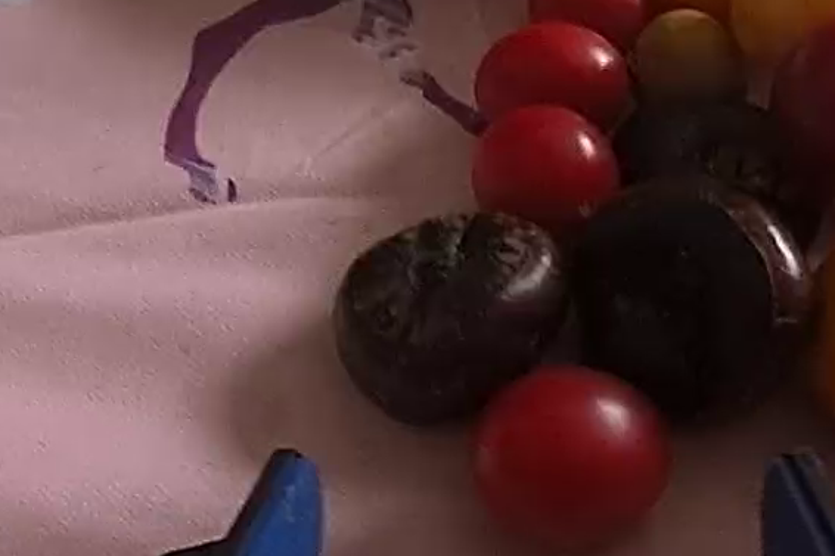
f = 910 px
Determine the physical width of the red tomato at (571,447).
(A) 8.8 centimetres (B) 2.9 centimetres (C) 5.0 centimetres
B
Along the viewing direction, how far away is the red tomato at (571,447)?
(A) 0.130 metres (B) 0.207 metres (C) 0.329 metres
A
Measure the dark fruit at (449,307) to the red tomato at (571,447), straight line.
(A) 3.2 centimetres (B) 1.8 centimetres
A
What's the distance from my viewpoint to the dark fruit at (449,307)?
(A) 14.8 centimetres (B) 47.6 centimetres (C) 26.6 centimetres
A
